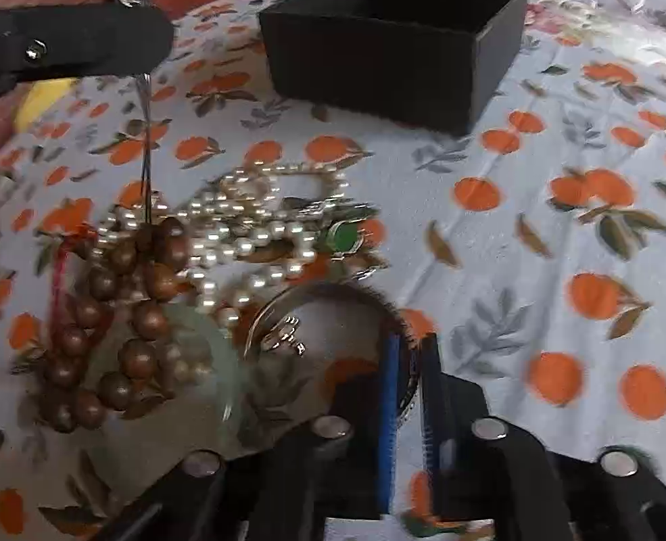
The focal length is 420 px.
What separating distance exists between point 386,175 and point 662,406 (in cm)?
15.2

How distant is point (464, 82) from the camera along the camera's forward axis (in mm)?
170

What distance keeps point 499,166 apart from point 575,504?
6.19 inches

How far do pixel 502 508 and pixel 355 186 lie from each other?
0.495 feet

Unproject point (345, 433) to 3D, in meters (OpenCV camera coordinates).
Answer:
(0.002, 0.033, 0.080)

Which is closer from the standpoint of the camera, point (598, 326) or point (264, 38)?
point (598, 326)

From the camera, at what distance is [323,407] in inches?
5.12

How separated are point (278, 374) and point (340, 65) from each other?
0.156m

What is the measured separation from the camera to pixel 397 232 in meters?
0.167

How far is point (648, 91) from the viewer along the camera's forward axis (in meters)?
0.208

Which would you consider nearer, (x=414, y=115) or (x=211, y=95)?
(x=414, y=115)

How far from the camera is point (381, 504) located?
0.070 meters

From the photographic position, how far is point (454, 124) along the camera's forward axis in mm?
192

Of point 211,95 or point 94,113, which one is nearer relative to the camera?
point 211,95

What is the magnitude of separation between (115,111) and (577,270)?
32.9 cm

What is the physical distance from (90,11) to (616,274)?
194 millimetres

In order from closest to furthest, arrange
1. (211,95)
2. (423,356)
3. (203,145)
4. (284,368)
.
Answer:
(423,356)
(284,368)
(203,145)
(211,95)

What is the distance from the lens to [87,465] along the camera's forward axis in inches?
4.98

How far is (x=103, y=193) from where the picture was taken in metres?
0.218

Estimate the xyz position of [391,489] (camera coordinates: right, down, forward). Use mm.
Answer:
(10, 43, 74)

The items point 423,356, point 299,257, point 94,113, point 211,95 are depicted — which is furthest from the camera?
point 94,113

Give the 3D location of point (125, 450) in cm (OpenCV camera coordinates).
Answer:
(-7.9, 6.5, 12.9)

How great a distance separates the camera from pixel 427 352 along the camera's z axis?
108mm
